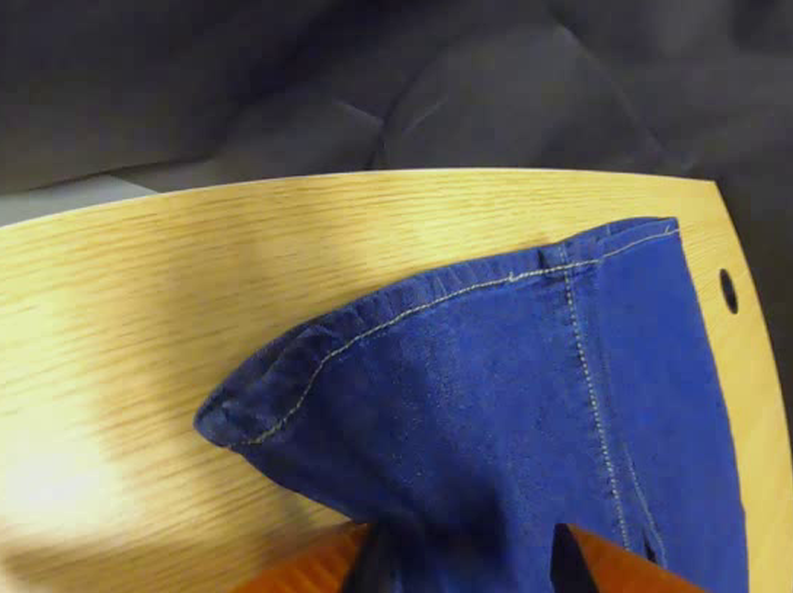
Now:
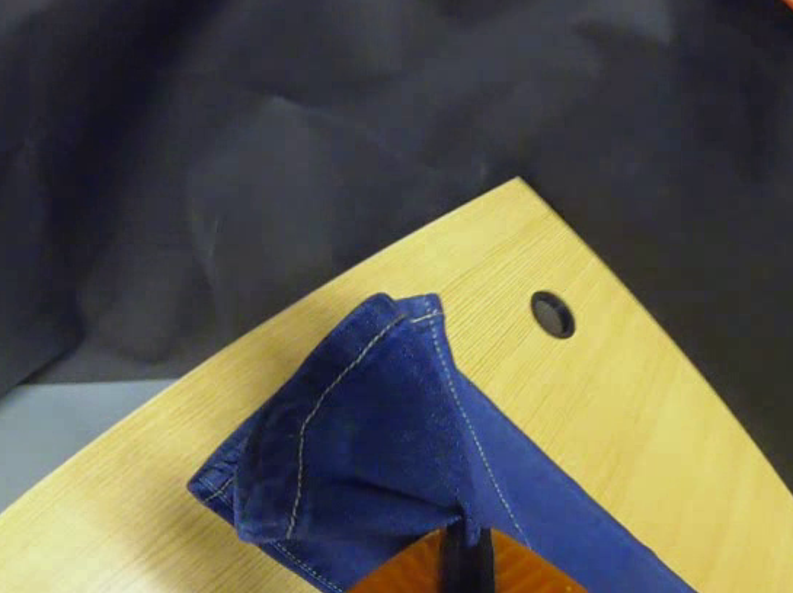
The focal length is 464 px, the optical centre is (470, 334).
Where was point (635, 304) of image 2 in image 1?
[761, 321]
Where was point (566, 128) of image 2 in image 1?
[779, 160]
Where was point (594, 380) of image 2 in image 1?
[736, 355]
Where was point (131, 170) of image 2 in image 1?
[399, 19]
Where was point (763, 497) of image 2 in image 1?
[781, 524]
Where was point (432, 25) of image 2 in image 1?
[721, 40]
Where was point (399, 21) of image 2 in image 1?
[698, 23]
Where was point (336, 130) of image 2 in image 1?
[597, 77]
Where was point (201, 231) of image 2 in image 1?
[413, 106]
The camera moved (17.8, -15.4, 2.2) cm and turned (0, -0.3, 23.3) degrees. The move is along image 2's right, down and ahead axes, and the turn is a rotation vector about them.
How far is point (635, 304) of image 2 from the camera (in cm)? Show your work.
Same point in image 1: (761, 321)
Lens distortion: too large to triangulate
Depth ≈ 59.1 cm
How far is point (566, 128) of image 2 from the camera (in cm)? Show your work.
Same point in image 1: (779, 160)
Lens distortion: too large to triangulate
Depth ≈ 47.5 cm
